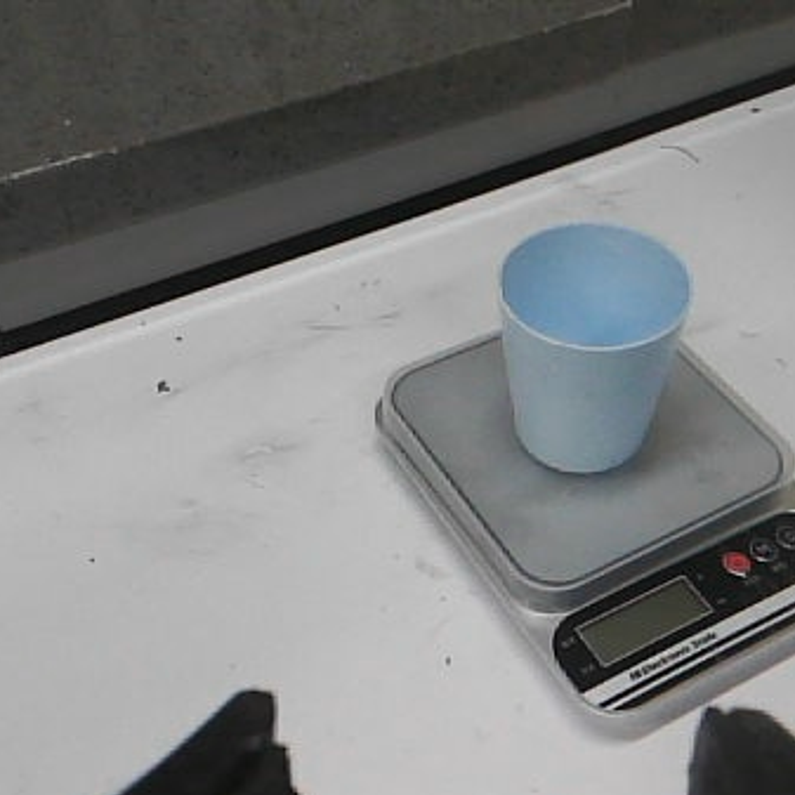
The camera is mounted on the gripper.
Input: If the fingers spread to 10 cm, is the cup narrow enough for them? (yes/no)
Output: yes
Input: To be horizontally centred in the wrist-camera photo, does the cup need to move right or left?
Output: left
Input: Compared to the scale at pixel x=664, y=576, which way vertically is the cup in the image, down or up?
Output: up
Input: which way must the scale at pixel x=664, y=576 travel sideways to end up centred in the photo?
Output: left
